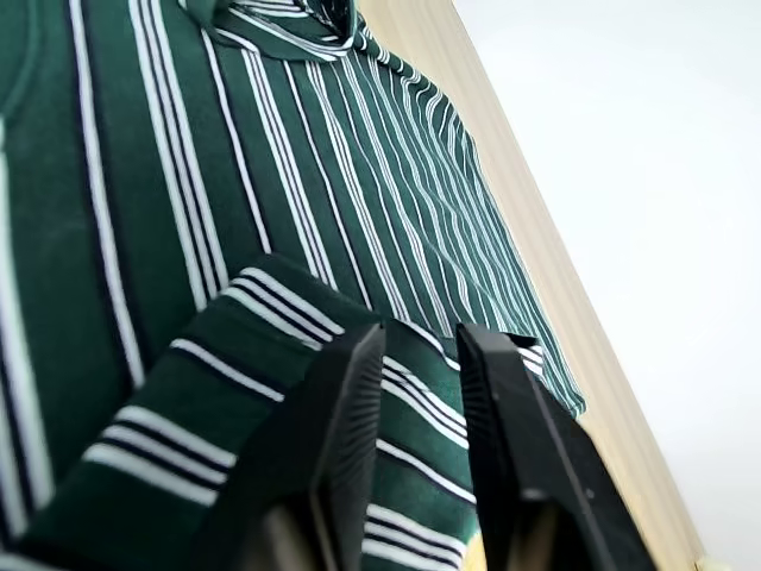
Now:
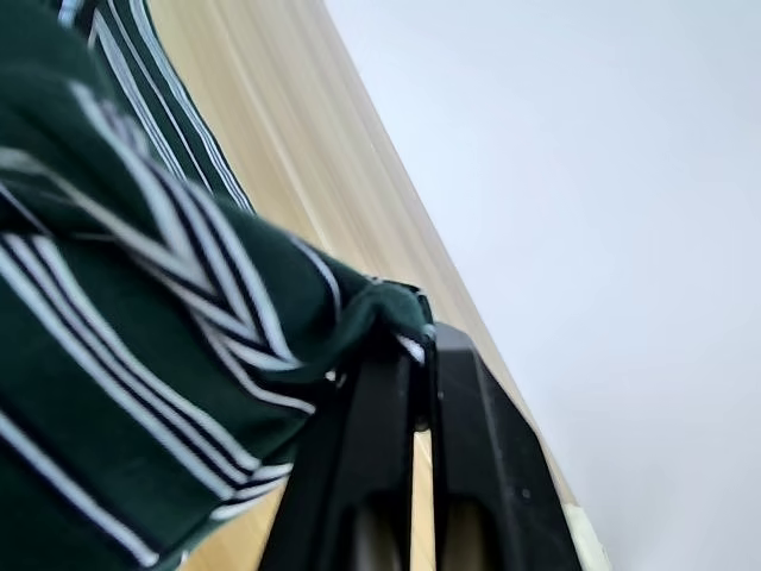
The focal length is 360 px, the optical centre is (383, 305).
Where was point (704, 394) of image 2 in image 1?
out of view
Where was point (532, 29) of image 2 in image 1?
[718, 91]
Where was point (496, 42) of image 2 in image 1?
[680, 102]
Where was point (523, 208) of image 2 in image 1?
[703, 253]
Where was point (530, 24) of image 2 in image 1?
[717, 86]
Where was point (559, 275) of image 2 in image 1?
[741, 322]
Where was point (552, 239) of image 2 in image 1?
[735, 285]
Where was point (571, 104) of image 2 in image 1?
[759, 158]
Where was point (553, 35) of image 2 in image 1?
[741, 96]
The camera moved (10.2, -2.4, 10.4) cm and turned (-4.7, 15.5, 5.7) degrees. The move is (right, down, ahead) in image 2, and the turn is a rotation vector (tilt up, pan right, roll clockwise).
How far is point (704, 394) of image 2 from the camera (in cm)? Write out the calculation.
In image 1: out of view, so can't triangulate
Depth by eye ≈ 49.4 cm
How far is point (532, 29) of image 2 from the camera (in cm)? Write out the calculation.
In image 1: (718, 91)
Lens distortion: too large to triangulate
Depth by eye ≈ 49.3 cm
